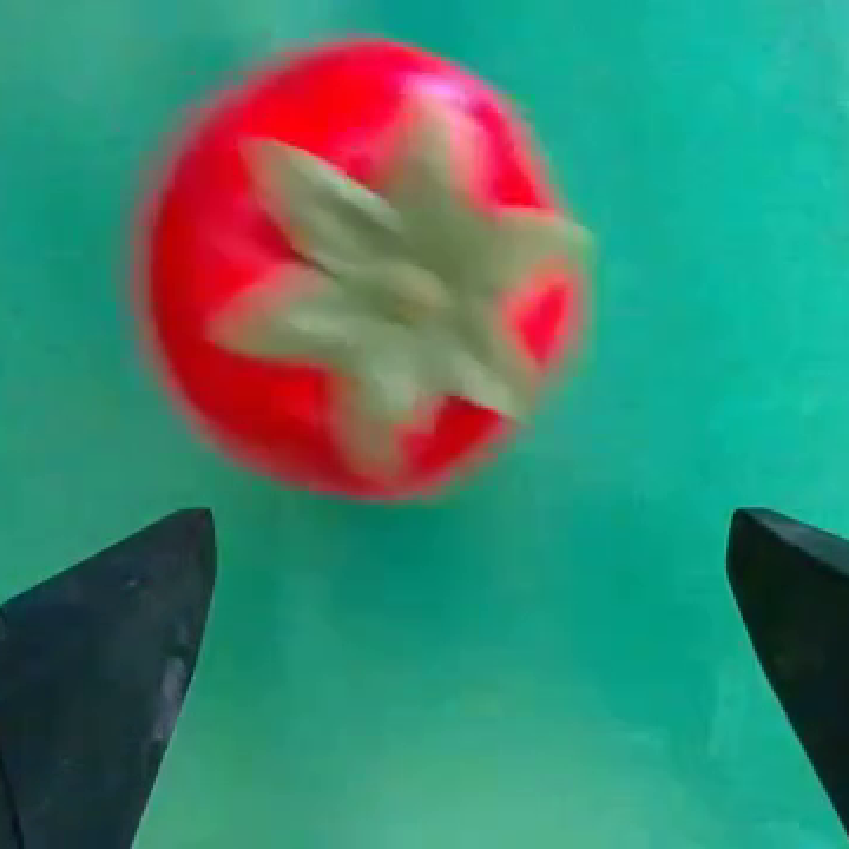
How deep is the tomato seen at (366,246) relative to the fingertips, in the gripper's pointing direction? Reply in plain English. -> Looking down the gripper's axis, the fingertips are behind the tomato seen at (366,246) by 0.011 m.
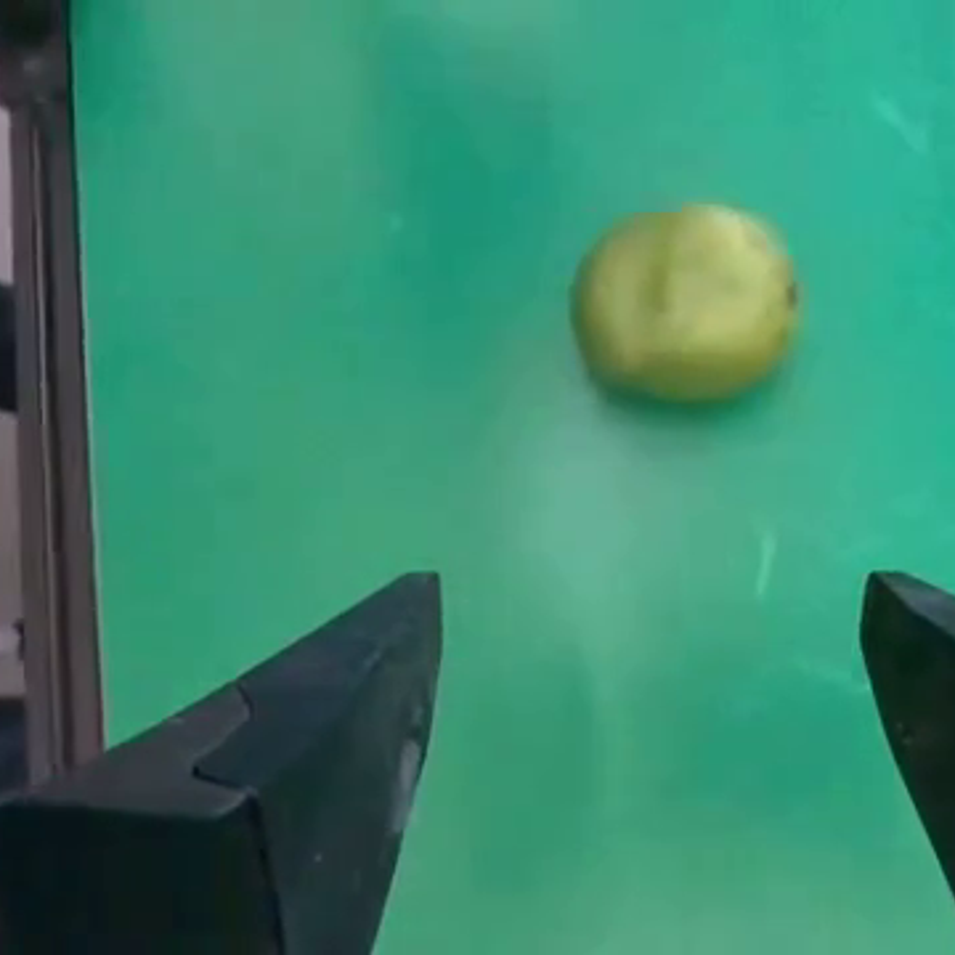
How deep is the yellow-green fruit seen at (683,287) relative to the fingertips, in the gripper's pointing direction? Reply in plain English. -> Looking down the gripper's axis, the fingertips are behind the yellow-green fruit seen at (683,287) by 0.106 m.
